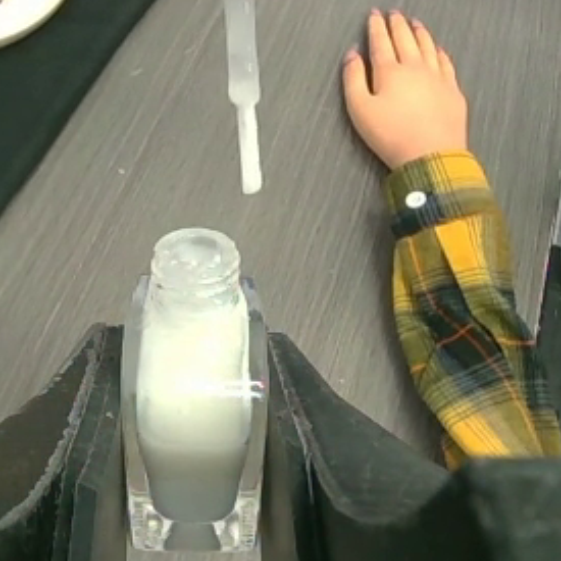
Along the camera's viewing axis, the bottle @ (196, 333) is 11 centimetres out.
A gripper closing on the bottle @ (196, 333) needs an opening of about 2 centimetres.
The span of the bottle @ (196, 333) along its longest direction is 5 centimetres.
